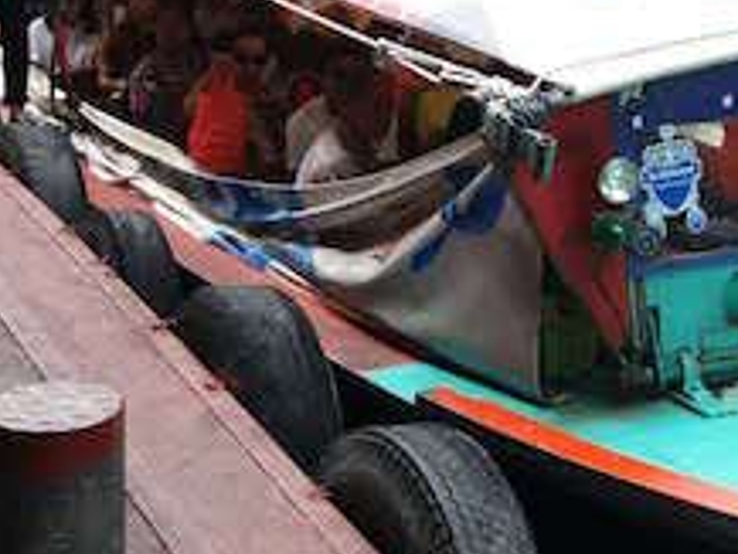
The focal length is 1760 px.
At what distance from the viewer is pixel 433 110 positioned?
17.9ft

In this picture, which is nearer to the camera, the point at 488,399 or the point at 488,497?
the point at 488,497

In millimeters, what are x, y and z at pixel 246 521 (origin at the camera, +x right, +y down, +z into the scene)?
(-251, 504, 3664)

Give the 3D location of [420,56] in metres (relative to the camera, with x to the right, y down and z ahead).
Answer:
(0.14, -0.59, 4.69)

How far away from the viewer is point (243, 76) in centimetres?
666

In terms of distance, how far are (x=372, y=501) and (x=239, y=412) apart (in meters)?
0.41

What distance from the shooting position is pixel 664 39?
449 cm

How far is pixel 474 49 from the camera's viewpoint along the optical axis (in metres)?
4.68

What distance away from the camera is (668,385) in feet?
15.8

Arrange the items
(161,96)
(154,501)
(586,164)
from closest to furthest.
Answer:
(154,501)
(586,164)
(161,96)

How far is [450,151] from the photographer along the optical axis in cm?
490

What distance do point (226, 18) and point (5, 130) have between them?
3.27ft

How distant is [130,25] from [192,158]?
3.43ft

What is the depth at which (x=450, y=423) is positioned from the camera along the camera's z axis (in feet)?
15.8

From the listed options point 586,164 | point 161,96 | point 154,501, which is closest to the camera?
point 154,501

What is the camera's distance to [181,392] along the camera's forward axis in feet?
14.1

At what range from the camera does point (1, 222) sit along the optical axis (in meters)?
5.66

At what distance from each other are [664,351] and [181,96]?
3108mm

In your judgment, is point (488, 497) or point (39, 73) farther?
point (39, 73)

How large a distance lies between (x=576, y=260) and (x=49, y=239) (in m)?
1.78

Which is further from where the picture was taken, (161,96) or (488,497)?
(161,96)

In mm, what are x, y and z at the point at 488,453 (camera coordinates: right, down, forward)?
(289, 428, 4267)

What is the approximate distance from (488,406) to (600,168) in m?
0.76
